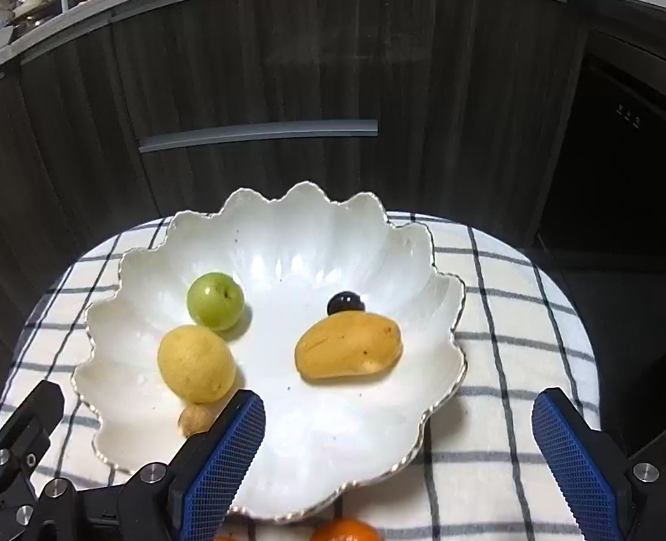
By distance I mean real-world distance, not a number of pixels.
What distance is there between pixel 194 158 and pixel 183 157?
0.03 meters

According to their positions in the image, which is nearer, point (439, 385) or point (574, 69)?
point (439, 385)

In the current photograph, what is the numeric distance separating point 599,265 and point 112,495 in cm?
72.3

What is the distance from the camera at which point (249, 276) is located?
0.36 metres

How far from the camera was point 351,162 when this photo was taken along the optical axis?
83.5cm

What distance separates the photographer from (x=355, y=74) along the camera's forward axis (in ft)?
2.28

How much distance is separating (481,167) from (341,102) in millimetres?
342

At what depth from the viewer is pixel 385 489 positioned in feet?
0.72

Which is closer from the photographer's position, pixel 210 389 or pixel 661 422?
pixel 210 389

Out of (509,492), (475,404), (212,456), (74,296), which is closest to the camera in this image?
(212,456)

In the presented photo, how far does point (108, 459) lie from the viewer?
0.582 feet

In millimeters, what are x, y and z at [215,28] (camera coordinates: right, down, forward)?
(-259, -485, 642)

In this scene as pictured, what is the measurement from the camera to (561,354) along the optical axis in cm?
27.4

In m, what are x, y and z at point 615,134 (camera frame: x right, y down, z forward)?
(0.451, -0.236, 0.478)

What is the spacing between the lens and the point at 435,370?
22.9cm

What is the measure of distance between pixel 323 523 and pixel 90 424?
8.56 inches

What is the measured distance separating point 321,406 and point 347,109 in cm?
65.2

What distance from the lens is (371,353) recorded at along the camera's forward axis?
0.830 feet

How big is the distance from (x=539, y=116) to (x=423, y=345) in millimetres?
685

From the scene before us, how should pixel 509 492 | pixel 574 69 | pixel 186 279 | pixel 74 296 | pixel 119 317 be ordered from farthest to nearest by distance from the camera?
pixel 574 69, pixel 74 296, pixel 186 279, pixel 119 317, pixel 509 492

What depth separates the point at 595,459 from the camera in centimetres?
6.4

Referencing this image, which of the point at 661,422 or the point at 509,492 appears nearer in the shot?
the point at 509,492

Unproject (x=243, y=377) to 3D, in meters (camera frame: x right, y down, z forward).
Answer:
(-0.071, 0.081, 0.284)
